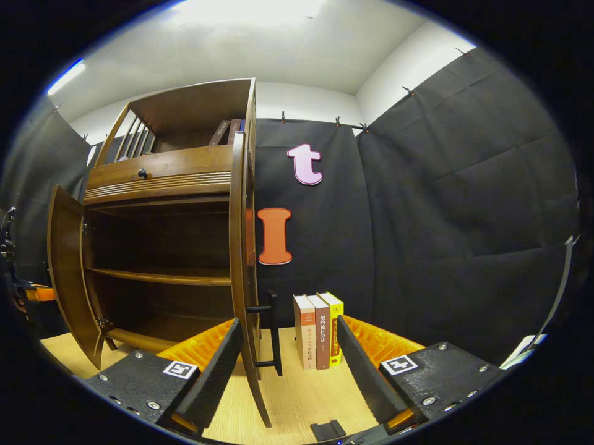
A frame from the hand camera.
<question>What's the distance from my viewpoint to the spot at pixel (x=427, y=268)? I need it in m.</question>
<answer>0.735</answer>
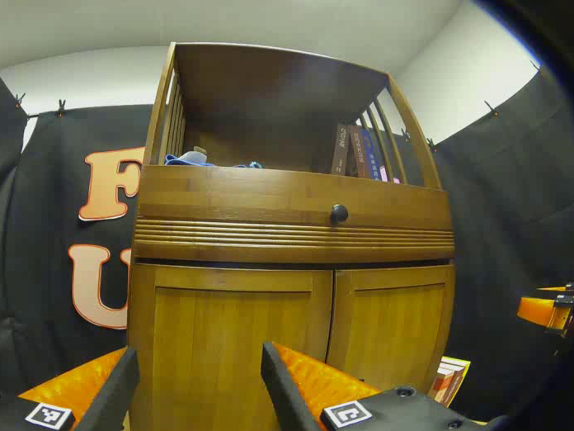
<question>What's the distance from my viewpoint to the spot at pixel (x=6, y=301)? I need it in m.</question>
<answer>0.434</answer>
